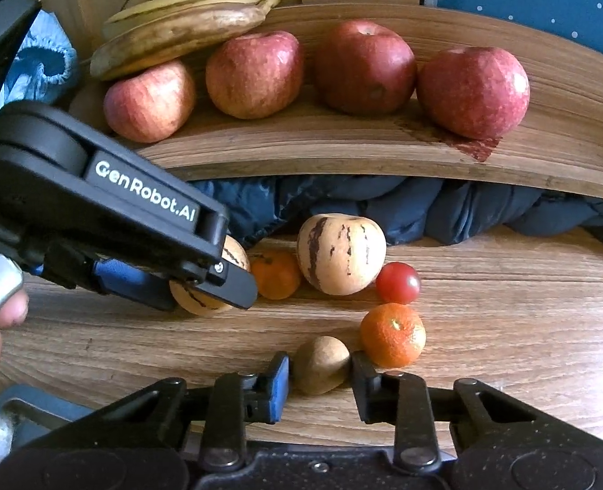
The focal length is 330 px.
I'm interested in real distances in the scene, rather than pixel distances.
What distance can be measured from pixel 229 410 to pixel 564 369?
0.183m

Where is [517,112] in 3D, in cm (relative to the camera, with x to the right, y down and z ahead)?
(11.9, -7.8, 15.0)

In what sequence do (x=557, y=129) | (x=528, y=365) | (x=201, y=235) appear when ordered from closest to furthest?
(x=201, y=235), (x=528, y=365), (x=557, y=129)

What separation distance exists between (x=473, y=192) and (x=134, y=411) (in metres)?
0.205

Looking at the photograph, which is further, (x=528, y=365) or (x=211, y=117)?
(x=211, y=117)

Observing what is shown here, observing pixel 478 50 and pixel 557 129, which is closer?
pixel 478 50

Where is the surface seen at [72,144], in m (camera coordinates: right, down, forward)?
(-0.060, -0.028, 0.070)

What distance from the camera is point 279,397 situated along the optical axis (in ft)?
0.329

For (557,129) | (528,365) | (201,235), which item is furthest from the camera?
(557,129)

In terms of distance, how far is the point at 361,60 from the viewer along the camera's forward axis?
0.167 m

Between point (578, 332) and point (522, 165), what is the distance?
0.110 metres

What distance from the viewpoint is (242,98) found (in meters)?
0.187

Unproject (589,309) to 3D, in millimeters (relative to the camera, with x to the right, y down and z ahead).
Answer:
(191, 37, 159)

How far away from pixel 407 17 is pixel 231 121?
0.147m

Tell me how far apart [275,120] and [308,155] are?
0.049 meters

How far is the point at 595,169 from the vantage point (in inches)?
6.13

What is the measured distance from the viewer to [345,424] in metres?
0.142

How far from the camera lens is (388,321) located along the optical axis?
151 mm

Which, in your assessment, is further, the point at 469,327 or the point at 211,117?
the point at 211,117

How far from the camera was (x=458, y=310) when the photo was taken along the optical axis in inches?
6.93

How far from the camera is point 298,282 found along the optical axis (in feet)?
0.615

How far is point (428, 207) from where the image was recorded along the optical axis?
0.659 ft

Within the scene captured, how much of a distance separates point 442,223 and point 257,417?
6.50 inches
